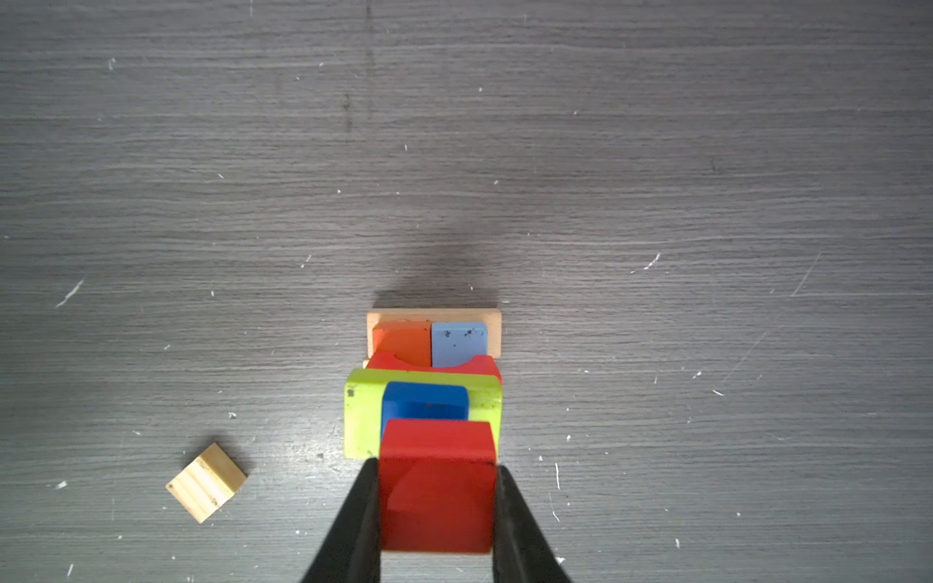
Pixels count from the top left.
Not the length, the width: how wide is the red block @ <435, 456>?
Answer:
about 29 millimetres
Need to know the nearer one: the red block @ <435, 456> or the blue block @ <409, 399>.
Answer:
the red block
Find the distance between the plain tan wood block @ <212, 478> and the camera.
Answer:
about 194 millimetres
